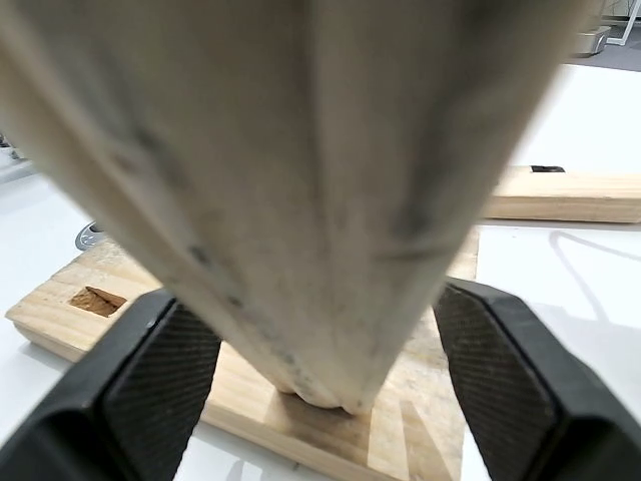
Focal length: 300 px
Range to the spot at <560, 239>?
188mm
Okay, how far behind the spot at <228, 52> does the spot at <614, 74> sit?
361mm
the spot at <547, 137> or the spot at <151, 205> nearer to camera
the spot at <151, 205>
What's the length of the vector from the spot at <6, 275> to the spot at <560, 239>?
402mm
